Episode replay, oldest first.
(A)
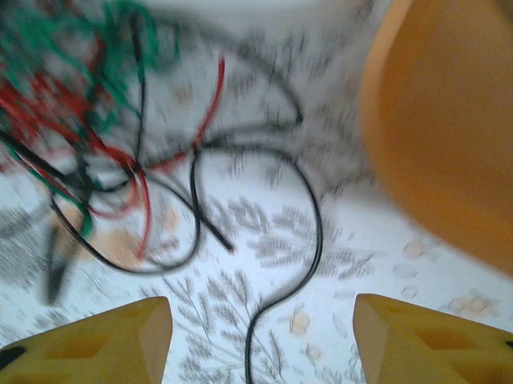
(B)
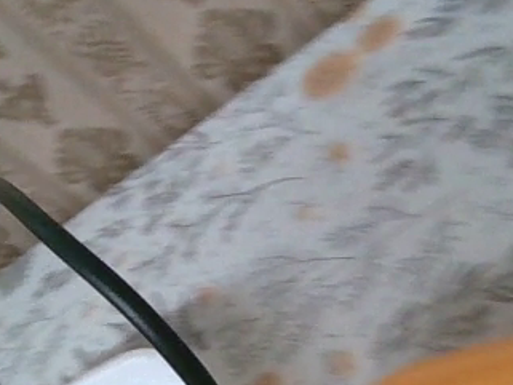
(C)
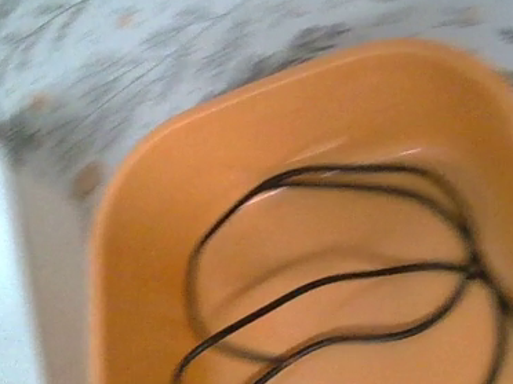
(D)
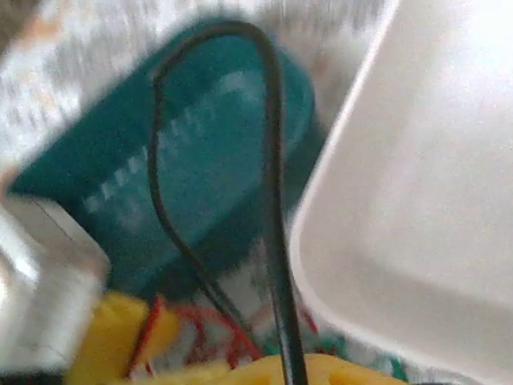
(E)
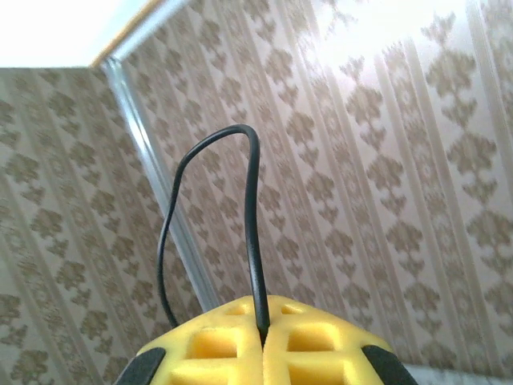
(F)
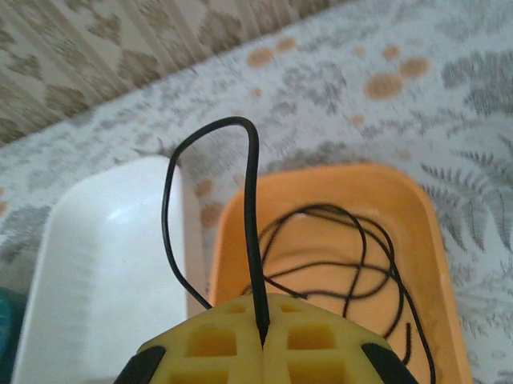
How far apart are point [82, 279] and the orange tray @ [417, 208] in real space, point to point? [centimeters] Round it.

around 34 centimetres

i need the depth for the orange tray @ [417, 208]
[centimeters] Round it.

around 23 centimetres

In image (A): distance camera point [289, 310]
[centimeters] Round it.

around 18 centimetres

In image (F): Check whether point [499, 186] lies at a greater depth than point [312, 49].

no

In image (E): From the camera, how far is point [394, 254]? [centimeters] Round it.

around 64 centimetres

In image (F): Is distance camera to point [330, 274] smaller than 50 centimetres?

yes

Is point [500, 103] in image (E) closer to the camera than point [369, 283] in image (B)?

no

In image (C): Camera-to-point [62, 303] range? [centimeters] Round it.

around 24 centimetres

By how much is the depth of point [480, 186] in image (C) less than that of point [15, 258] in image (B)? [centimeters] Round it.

33 centimetres

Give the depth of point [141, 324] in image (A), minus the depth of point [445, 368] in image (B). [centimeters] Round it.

-13 centimetres

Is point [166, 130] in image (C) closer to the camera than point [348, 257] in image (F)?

yes

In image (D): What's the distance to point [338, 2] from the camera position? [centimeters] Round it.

around 42 centimetres

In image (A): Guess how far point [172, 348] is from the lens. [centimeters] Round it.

around 20 centimetres

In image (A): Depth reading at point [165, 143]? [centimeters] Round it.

around 19 centimetres

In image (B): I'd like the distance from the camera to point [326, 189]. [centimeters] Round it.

around 37 centimetres

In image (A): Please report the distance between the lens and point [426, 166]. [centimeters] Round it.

around 15 centimetres

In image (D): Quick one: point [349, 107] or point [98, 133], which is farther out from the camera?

point [98, 133]

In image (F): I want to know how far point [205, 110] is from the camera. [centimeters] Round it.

around 43 centimetres

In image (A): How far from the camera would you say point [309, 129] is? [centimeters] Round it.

around 17 centimetres

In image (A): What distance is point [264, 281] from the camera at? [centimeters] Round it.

around 18 centimetres

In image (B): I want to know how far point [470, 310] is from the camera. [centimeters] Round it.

around 28 centimetres

